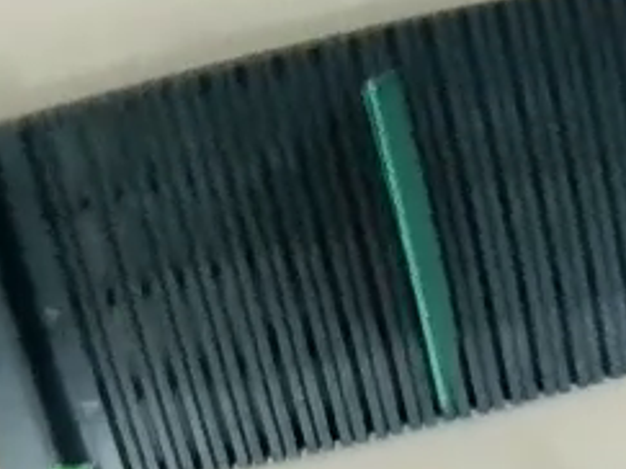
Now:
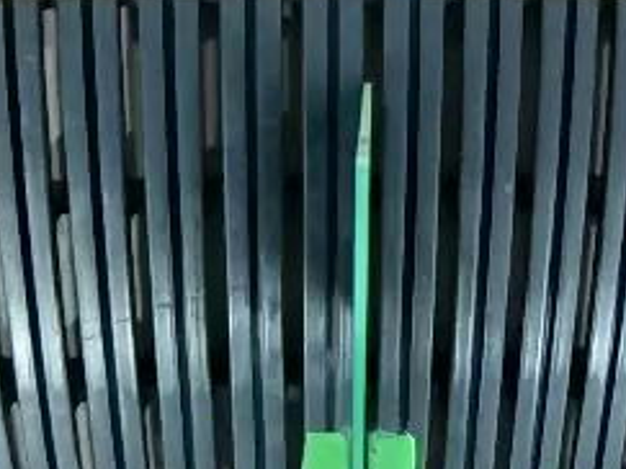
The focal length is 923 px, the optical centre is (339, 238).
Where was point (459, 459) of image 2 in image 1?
[482, 249]
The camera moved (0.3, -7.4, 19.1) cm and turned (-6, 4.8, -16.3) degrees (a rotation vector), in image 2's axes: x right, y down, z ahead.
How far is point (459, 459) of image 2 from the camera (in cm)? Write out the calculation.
In image 1: (482, 249)
Lens distortion: small
Without the rotation = (482, 249) rotated by (6, -4.8, 16.3) degrees = (410, 182)
Parallax in y = 182 - 459 = -277 px
Pixels from centre = 182 - 238 = -56 px
Depth = (focal length * move down - pixels from centre * move ahead) / parallax = (923 * (-7.4) - (-56) * 19.1) / (-277) = (-6830.2 - (-1069.6)) / (-277) = -5760.6 / (-277) = 20.8 cm
